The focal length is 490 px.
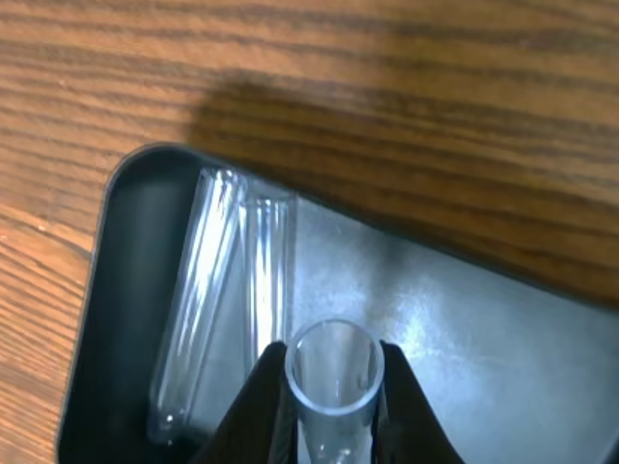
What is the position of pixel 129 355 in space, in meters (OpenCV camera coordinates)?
(-0.064, 0.044, 0.181)

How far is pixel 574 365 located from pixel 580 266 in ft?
0.110

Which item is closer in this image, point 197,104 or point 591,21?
point 591,21

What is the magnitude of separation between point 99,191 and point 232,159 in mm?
60

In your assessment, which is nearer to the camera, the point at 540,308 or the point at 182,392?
the point at 540,308

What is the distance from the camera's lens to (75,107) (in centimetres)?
19.6

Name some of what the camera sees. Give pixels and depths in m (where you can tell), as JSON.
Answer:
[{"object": "tray", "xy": [502, 353], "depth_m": 0.164}, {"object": "tube", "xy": [335, 368]}]

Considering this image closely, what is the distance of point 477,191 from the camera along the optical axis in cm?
15.9

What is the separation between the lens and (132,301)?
0.565 ft

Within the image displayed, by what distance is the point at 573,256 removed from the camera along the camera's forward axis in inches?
6.08

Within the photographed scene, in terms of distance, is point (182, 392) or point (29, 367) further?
point (29, 367)

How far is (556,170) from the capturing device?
0.151 metres

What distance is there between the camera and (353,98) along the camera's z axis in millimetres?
164

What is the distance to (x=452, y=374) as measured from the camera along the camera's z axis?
0.171 meters

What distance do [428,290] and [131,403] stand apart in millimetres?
119

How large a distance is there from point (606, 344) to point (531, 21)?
10.6cm

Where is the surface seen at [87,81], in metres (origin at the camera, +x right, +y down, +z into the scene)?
(-0.085, -0.058, 0.192)

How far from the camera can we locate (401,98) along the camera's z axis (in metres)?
0.159
